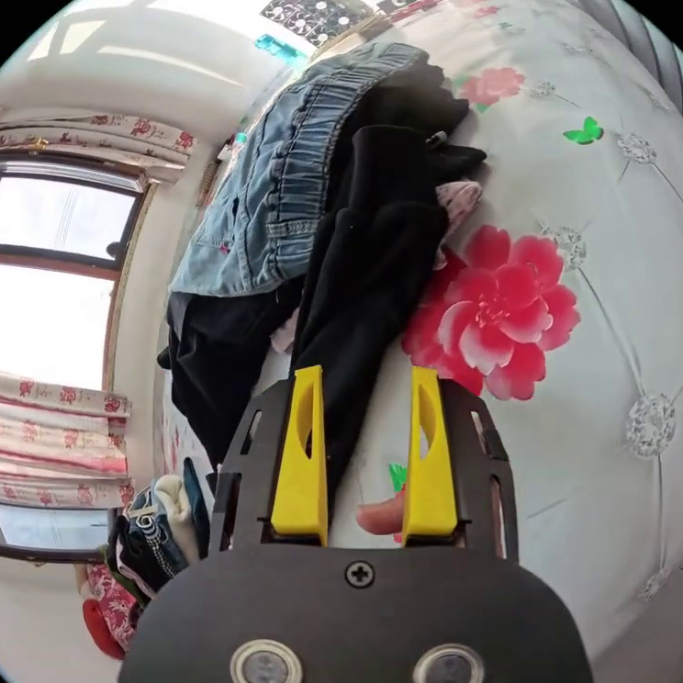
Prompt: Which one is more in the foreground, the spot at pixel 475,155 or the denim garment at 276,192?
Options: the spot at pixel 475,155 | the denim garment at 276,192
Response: the spot at pixel 475,155

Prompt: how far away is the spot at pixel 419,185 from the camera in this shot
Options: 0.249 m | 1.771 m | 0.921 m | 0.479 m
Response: 0.249 m

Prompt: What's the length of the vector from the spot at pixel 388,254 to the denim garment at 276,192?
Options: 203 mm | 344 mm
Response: 203 mm

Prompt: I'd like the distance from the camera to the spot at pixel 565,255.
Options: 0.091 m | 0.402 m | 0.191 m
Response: 0.191 m

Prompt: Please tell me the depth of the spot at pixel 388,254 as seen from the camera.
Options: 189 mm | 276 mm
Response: 276 mm

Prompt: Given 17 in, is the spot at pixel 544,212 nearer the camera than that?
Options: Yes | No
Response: Yes

